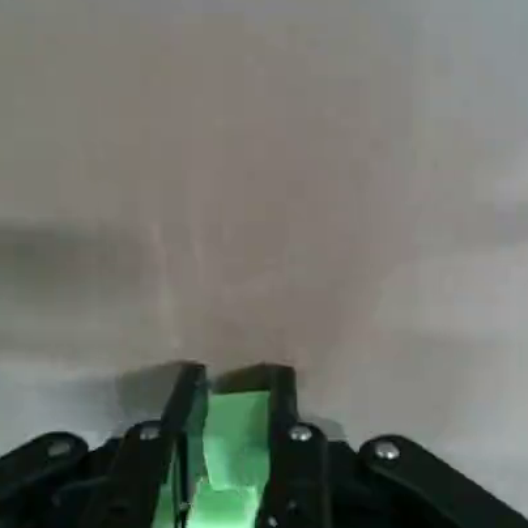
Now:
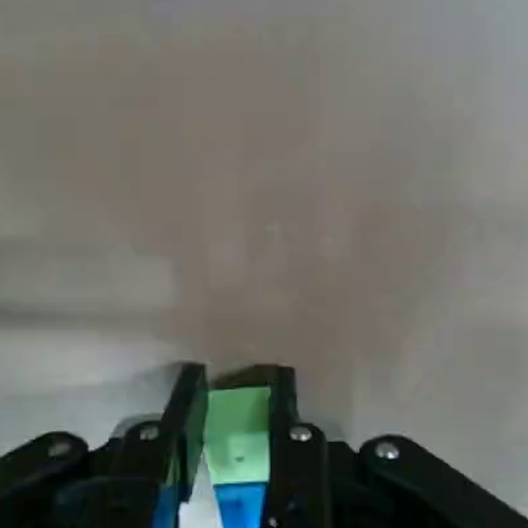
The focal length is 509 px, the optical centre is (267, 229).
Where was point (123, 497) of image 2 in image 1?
on the gripper
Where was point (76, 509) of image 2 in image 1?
on the gripper
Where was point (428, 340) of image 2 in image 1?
hidden
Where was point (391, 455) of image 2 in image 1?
on the gripper
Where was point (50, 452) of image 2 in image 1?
on the gripper
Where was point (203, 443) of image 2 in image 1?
moved
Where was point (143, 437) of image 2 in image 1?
on the gripper
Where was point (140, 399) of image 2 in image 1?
hidden
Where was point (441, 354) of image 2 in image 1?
hidden
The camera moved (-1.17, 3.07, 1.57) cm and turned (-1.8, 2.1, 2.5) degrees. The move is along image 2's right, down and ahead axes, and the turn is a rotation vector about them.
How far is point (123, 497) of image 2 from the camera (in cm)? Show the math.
In image 1: it moves with the camera, so can't triangulate
Depth ≈ 8.1 cm
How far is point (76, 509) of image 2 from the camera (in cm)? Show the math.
In image 1: it moves with the camera, so can't triangulate
Depth ≈ 8.4 cm
